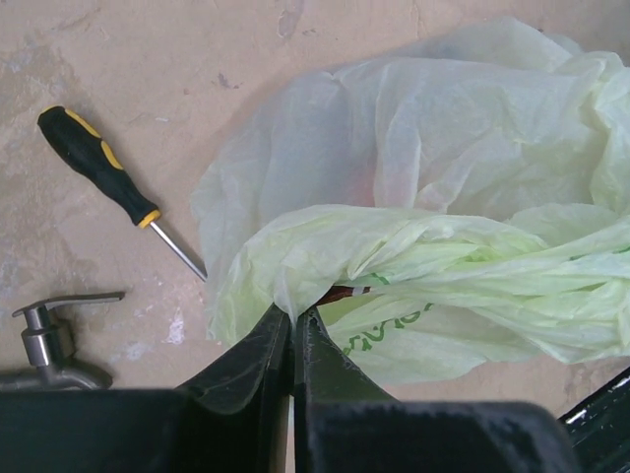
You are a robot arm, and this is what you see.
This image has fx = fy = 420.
(1) Give me the range from the camera to the screwdriver located at (x=96, y=163). Reply in plain English.
Solution: It's 29.1 centimeters away.
(2) Judging from the image, how far is the spot at (x=283, y=114) from the spot at (x=553, y=91)? Reply in plain English.
Solution: Straight line: 17.0 centimeters.
